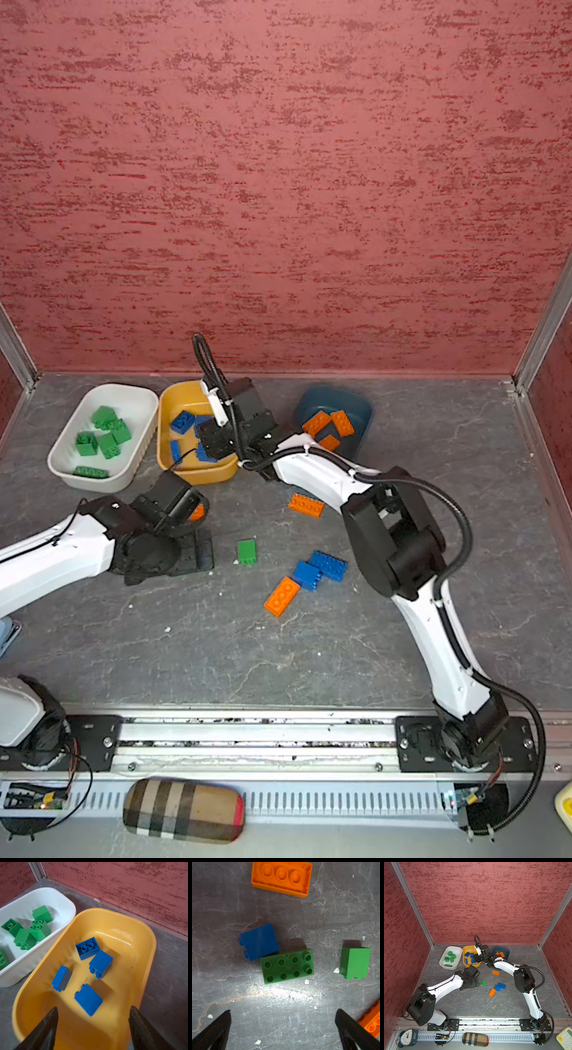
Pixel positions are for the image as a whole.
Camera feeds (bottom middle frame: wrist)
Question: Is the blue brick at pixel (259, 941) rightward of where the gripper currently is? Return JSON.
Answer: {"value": false}

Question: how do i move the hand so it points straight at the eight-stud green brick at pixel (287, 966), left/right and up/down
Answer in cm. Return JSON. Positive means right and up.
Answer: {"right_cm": 0.7, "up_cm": 1.9}

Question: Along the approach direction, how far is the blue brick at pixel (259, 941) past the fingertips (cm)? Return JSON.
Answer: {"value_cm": 5.6}

